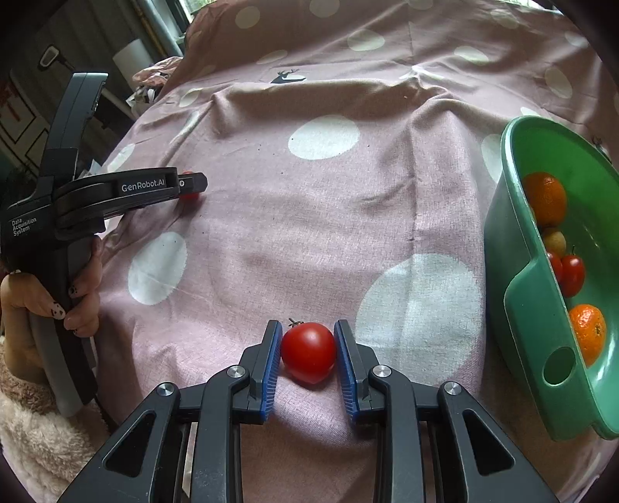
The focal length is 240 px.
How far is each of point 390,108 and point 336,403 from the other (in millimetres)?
250

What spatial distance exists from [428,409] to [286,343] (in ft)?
0.227

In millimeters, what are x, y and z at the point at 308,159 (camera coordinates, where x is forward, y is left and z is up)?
(197, 0, 94)

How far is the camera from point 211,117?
240mm

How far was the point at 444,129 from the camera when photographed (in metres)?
0.147

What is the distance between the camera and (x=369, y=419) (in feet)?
0.219

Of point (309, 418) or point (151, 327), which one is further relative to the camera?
point (151, 327)

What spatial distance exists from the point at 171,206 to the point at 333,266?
7.00 inches

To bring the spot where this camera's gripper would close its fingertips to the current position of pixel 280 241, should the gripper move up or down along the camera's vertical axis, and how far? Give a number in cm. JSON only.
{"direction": "up", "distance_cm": 5.3}

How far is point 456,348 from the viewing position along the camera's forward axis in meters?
0.087

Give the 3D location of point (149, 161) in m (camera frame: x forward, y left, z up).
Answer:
(0.267, 0.232, 0.152)

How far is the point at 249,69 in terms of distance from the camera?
347 mm

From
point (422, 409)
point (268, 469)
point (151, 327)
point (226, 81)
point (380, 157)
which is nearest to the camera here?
point (422, 409)

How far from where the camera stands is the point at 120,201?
0.304ft

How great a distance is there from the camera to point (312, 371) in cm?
9.9

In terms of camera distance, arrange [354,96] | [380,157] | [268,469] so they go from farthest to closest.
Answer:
[354,96] > [380,157] > [268,469]

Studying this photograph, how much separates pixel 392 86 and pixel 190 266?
25.5 cm

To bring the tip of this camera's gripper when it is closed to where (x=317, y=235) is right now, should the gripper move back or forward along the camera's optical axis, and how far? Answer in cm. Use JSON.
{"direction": "forward", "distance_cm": 3.1}

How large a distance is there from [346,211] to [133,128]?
513mm

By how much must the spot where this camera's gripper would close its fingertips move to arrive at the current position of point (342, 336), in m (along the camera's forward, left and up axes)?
(-0.024, -0.014, 0.004)

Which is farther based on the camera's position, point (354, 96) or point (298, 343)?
point (354, 96)

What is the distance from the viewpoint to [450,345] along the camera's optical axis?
89 millimetres

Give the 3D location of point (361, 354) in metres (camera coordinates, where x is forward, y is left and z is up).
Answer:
(0.094, -0.022, -0.037)

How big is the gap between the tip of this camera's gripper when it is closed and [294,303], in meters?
0.021

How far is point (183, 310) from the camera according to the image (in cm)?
15.7

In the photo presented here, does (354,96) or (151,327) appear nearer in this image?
(151,327)

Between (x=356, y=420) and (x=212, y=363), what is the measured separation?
0.079 m
